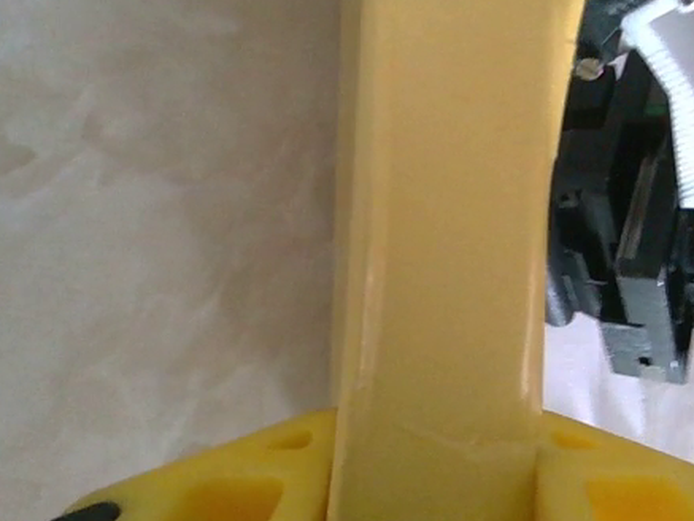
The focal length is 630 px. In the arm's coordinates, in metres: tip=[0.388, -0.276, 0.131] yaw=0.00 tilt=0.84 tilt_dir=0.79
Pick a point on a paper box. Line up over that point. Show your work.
Paper box: at (453, 145)
Spot straight below the gripper: (189, 360)
Gap right in the image ~ -0.016 m, after correcting for the viewing angle (in raw pixels, the point is right of the landing spot)
Gap up in the image ~ 0.039 m
Image right, in the arm's axes = (cos(yaw), sin(yaw)) = (cos(0.00), sin(0.00)) = (1.000, 0.000)
Image up, in the arm's axes = (-sin(yaw), cos(yaw)) = (0.000, 1.000)
Move = gap right * image right + gap up * image up = -0.016 * (1.000, 0.000) + 0.039 * (0.000, 1.000) = (-0.016, 0.039) m
Goal = tip + move = (0.388, -0.276) + (-0.016, 0.039) = (0.372, -0.237) m
Length of the move = sqrt((-0.016)**2 + 0.039**2) = 0.042 m
Lined up before the move (within 0.02 m)? 0.042 >= 0.02, so no
